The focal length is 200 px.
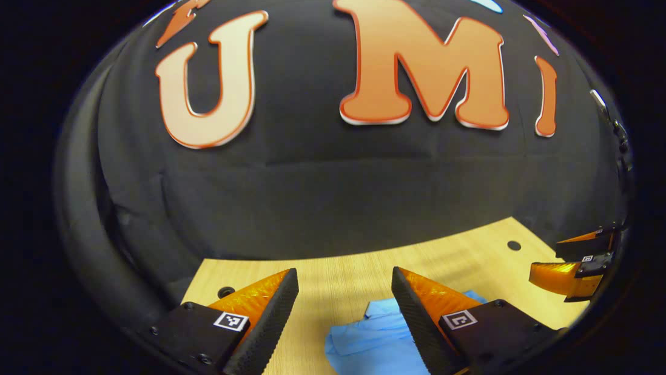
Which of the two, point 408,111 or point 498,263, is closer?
point 408,111

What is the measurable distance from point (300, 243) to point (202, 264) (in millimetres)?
428

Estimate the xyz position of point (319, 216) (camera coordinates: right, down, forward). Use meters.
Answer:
(-0.029, 0.070, 0.404)

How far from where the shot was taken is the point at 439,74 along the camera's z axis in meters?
0.241

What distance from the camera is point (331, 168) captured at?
1.142ft

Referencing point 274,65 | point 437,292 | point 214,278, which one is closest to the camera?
point 437,292

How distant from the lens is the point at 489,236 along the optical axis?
1.490 ft

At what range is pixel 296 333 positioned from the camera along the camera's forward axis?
0.302 m

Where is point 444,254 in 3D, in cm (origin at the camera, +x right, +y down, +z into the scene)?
(32.9, 22.6, 47.4)

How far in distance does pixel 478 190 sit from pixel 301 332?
53.7 centimetres

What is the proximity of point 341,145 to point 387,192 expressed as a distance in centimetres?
13.6

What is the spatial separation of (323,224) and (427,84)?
37.4cm

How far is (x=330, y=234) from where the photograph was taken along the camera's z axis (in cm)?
43.0

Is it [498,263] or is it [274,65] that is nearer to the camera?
[274,65]

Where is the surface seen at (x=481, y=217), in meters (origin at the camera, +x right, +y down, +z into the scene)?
(0.400, 0.091, 0.408)

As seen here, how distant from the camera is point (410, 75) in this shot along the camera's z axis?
0.821 ft

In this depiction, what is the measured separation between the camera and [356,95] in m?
0.278

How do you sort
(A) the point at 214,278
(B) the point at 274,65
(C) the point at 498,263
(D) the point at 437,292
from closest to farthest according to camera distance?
(D) the point at 437,292 → (B) the point at 274,65 → (C) the point at 498,263 → (A) the point at 214,278

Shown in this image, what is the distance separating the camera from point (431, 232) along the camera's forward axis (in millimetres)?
427

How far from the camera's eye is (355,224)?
412 millimetres

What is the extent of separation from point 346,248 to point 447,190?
0.282 metres

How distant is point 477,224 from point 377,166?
37.0 centimetres

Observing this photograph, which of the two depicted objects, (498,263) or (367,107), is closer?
(367,107)
